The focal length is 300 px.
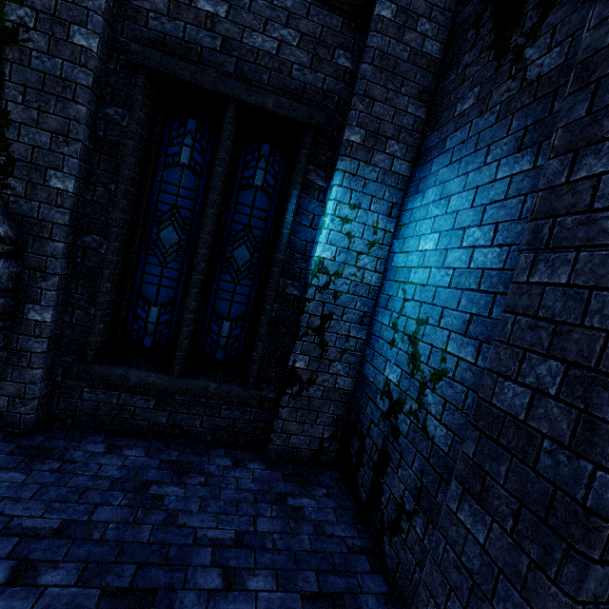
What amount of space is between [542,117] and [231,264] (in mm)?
3614

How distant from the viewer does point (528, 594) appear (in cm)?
143

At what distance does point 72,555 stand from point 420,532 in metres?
2.81

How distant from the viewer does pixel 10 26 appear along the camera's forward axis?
3059 millimetres

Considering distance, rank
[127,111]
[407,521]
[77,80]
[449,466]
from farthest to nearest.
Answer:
1. [127,111]
2. [77,80]
3. [407,521]
4. [449,466]

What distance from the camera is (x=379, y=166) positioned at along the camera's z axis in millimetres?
3914

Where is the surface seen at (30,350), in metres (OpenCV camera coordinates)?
(-3.12, 0.53, 3.47)

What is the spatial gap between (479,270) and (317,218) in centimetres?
222

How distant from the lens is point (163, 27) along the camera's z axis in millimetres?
3537

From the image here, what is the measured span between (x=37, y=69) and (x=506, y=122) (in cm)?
462

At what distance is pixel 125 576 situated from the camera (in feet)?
7.66

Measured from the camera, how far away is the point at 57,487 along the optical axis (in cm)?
296

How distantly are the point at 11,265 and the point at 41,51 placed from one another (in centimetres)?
223

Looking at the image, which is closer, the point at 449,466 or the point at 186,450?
the point at 449,466

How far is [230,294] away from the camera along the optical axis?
14.5 feet

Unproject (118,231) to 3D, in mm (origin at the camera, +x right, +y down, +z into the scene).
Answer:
(-2231, -873, 3652)

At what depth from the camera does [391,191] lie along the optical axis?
3988mm

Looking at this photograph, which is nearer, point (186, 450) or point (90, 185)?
point (90, 185)

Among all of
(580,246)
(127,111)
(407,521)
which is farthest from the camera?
(127,111)

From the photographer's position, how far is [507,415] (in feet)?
5.66

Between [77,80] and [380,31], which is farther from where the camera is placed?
[380,31]

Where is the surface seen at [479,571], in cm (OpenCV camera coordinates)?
(97, 148, 169)

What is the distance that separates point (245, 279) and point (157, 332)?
145 cm
